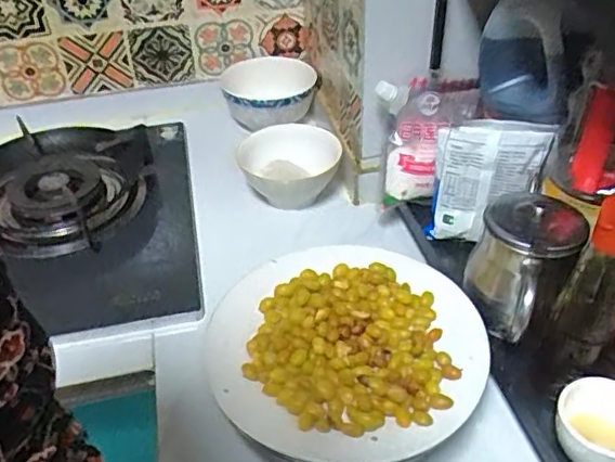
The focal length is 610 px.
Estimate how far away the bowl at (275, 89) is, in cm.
96.4
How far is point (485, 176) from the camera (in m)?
0.649
